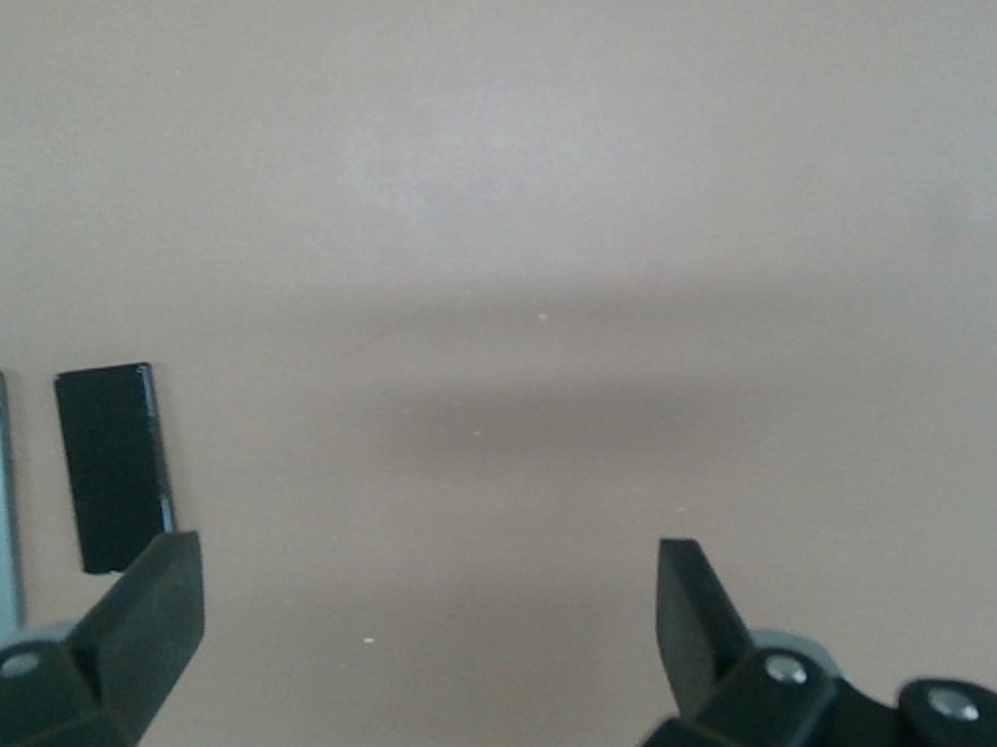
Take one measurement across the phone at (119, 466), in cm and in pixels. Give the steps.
Real span ≈ 7.4 cm
Endpoints: (69, 475), (164, 460)
Span in the image = √((164 − 69)² + (475 − 460)²) = 96 px
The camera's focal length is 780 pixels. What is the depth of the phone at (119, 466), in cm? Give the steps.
Depth = focal length × real span / span in the image = 780 × 7.4 / 96 = 60.1 cm
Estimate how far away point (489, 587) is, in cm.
58.9
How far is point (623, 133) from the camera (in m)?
0.563
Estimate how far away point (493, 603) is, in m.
0.589
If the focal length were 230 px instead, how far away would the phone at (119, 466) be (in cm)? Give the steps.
Depth = focal length × real span / span in the image = 230 × 7.4 / 96 = 17.7 cm
